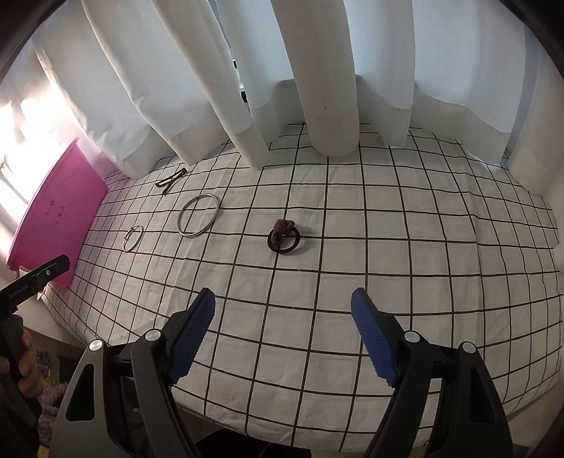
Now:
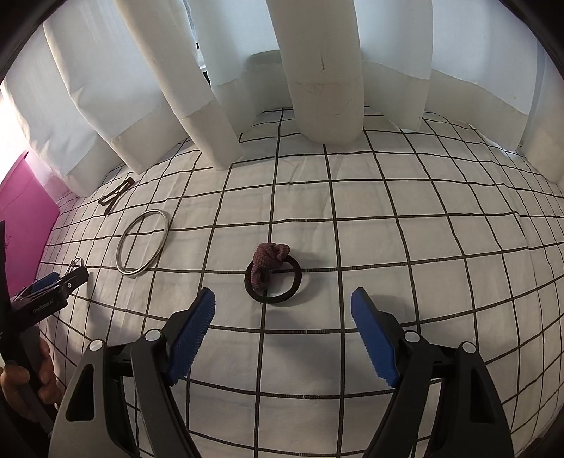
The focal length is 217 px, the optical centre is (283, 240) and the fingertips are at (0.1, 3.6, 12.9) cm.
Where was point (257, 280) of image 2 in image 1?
[274, 240]
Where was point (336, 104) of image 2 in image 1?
[335, 131]
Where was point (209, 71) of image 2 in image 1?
[247, 94]
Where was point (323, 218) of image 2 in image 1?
[318, 207]
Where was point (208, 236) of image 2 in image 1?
[246, 214]
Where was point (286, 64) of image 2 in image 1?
[302, 101]
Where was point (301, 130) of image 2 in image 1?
[313, 145]
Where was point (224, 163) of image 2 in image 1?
[258, 166]
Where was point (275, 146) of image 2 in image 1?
[294, 155]
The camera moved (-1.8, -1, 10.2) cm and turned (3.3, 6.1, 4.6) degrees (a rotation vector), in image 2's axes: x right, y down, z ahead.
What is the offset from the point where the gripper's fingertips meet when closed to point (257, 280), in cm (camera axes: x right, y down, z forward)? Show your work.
Same point in image 1: (274, 240)
Lens distortion: small
With the camera's turn undone = (274, 240) rotated by (-3.3, -6.1, -4.6) degrees = (251, 254)
Parallax in y = 254 - 280 = -26 px
Pixels from centre = 254 - 240 = 14 px
Depth = (focal length · move down - pixels from centre · move ahead) / parallax = (217 · (-1) - 14 · 10.2) / (-26) = (-217 - 142.8) / (-26) = -359.8 / (-26) = 13.8 cm
Right of the camera = (x - centre x) · depth / focal length = (257 - 283) · 13.8 / 217 = -1.7 cm
Down from the camera = (y - centre y) · depth / focal length = (280 - 240) · 13.8 / 217 = 2.5 cm
Offset = (right, down, depth) - fingertips = (-1.7, 2.5, 13.8) - (0.1, 3.6, 12.9) = (-1.8, -1.1, 0.9) cm
If I closed now, would that point be between the fingertips? maybe
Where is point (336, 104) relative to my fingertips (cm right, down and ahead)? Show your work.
Same point in image 1: (335, 131)
Lens distortion: too large to triangulate
Depth ≈ 15.9 cm
Right of the camera ≈ 4.7 cm
Down from the camera ≈ -11.9 cm
Offset = (right, down, depth) - fingertips = (4.7, -11.9, 15.9) - (0.1, 3.6, 12.9) = (4.6, -15.5, 3.0) cm
If I closed now, would that point be between the fingertips? no
